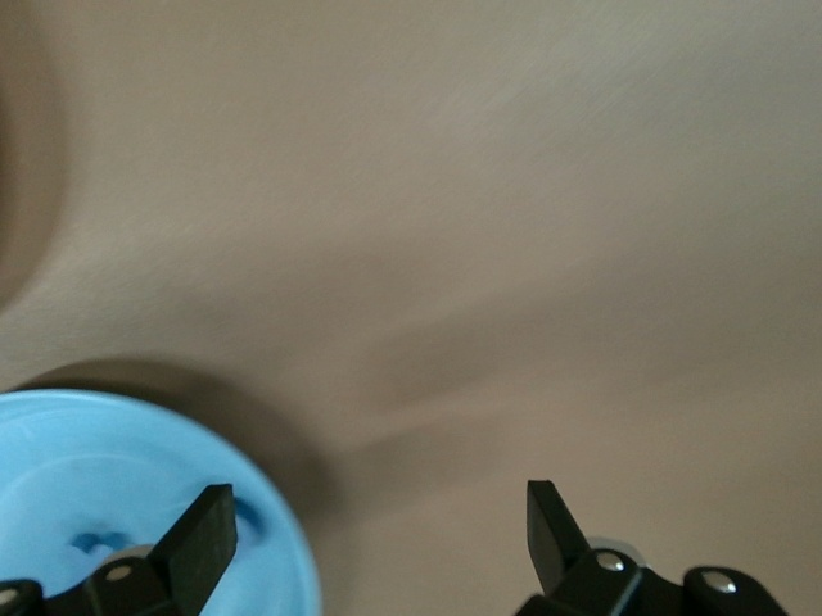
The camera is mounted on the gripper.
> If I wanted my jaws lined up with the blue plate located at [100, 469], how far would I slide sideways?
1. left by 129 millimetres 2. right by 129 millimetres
1
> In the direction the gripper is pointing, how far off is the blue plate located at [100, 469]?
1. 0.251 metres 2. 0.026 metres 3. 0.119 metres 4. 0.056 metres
4
